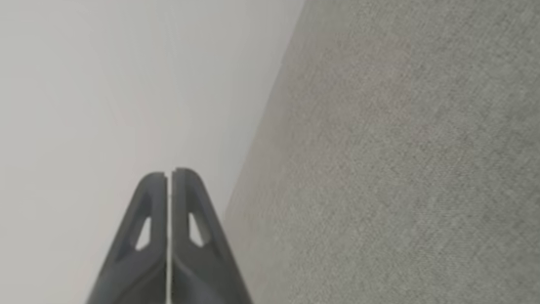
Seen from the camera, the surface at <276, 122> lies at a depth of 38.8 cm.
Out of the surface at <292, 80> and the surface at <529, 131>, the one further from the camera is the surface at <292, 80>.
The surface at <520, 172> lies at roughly 18.0 cm from the camera.
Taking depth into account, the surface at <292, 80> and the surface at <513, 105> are 20.2 cm apart.
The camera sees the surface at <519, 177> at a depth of 18.0 cm.
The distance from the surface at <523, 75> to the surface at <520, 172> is 3.3 cm.
